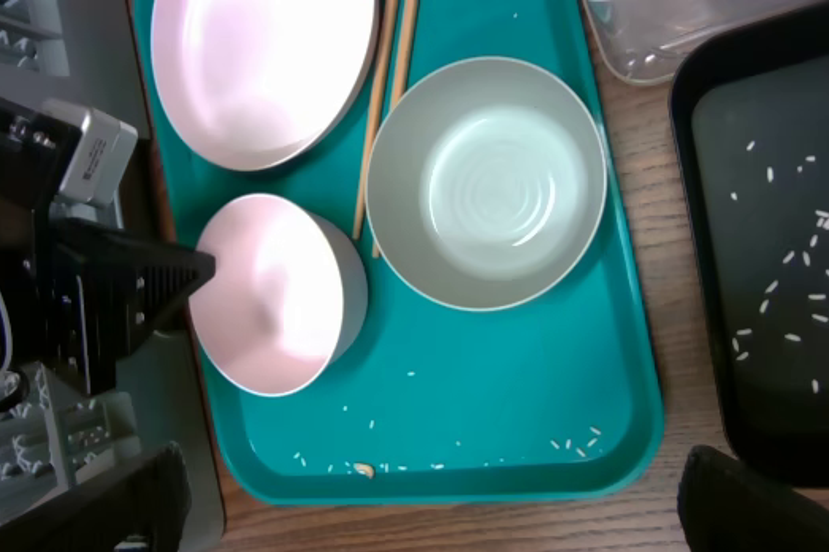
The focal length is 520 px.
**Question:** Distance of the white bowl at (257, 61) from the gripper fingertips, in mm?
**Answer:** Around 338 mm, I'd say.

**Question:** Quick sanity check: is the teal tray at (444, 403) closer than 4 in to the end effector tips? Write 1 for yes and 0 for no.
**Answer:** 0

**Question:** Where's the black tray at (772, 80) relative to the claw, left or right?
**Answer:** Confirmed: right.

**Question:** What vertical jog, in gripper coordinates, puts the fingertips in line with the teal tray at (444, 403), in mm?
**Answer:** The up/down offset of the teal tray at (444, 403) from the tool axis, in the end effector's frame, is 124 mm down.

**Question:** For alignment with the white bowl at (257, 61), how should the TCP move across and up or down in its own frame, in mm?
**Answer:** It's 121 mm to the left and 64 mm up.

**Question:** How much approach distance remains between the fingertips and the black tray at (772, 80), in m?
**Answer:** Roughly 0.177 m.

